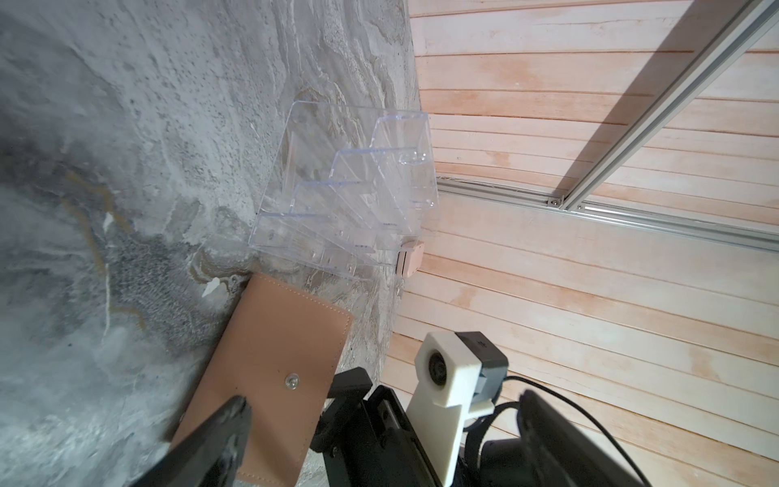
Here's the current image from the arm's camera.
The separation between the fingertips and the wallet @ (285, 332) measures 10.0 cm.
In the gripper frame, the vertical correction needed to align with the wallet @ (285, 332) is 3.5 cm down.
